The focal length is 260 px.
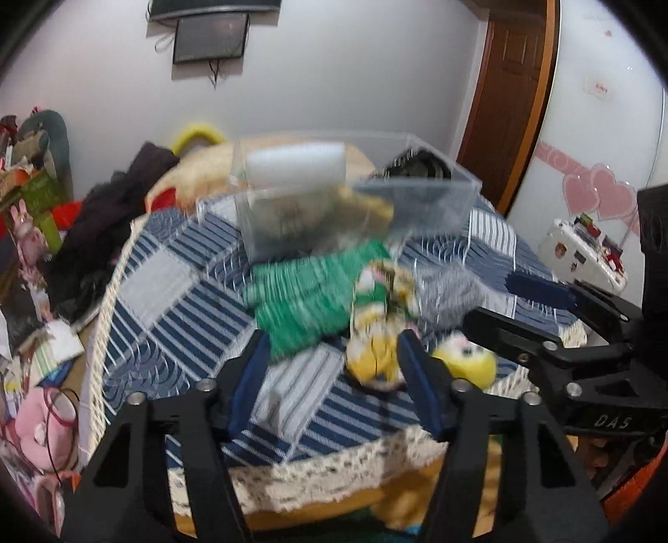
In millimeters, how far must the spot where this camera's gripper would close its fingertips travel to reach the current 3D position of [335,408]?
57

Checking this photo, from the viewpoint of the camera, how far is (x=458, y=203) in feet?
0.84

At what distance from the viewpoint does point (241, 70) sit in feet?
3.43

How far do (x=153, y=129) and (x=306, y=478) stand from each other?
165.0 centimetres

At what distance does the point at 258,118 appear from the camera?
4.253 feet

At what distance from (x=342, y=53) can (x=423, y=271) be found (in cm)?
165.9

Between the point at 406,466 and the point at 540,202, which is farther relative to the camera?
the point at 540,202

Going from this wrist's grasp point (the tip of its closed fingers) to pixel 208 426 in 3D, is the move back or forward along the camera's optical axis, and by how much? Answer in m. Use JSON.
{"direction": "back", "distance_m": 0.073}

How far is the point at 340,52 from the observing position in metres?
1.17

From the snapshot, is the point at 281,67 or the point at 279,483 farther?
the point at 281,67

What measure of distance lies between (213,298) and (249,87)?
1478 mm

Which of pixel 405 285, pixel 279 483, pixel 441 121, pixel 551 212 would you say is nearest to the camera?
pixel 279 483

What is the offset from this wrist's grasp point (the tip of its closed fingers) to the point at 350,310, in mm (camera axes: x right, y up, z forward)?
(11, 6, 53)

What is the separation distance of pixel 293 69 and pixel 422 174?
1.46 metres

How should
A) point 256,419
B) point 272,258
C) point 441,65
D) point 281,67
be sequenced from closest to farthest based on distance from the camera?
point 256,419 → point 272,258 → point 281,67 → point 441,65

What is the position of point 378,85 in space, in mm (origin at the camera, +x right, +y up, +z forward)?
(300, 1276, 1423)

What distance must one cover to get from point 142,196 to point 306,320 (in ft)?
2.25

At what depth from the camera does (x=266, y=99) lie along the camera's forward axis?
1236 millimetres

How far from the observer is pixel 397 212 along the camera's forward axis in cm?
24.3

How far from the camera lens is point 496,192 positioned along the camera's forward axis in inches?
68.54

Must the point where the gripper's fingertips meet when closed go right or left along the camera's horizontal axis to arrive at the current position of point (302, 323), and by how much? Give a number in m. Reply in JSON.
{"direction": "left", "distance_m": 0.023}

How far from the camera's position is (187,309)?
0.19 m

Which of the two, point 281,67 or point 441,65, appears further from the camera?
point 441,65

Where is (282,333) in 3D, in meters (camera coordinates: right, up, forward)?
(-0.037, -0.044, 0.175)

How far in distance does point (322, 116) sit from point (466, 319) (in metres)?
1.69

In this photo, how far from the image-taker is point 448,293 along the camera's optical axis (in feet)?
0.65

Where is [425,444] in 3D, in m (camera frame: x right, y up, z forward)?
(0.058, -0.112, 0.131)
